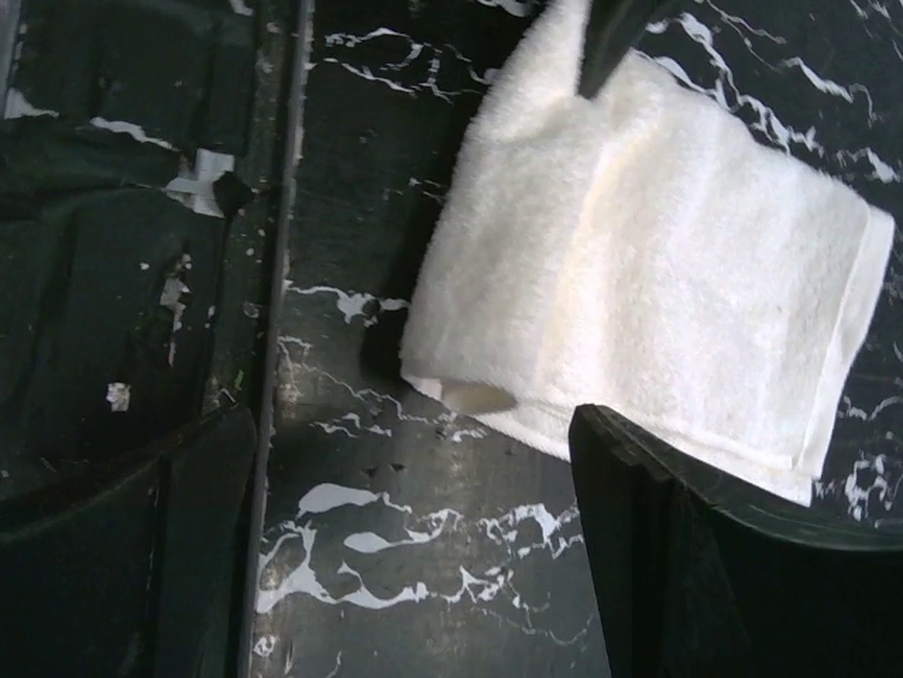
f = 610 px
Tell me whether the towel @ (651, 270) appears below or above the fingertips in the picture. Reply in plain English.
In the picture, the towel @ (651, 270) is above the fingertips.

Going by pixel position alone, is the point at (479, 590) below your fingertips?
Yes.

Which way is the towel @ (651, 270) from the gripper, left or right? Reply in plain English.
With respect to the fingers, the towel @ (651, 270) is located on the right.

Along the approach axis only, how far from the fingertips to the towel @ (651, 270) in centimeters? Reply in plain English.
Ignoring sideways offset, the towel @ (651, 270) is ahead of the fingertips along the gripper's pointing direction by 9.7 centimetres.

